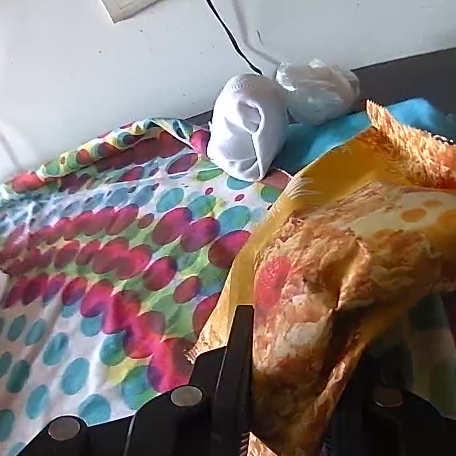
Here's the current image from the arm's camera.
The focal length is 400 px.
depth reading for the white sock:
22 centimetres
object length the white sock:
7 centimetres
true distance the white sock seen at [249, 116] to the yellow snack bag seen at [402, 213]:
16 centimetres
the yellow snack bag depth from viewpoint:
9 centimetres
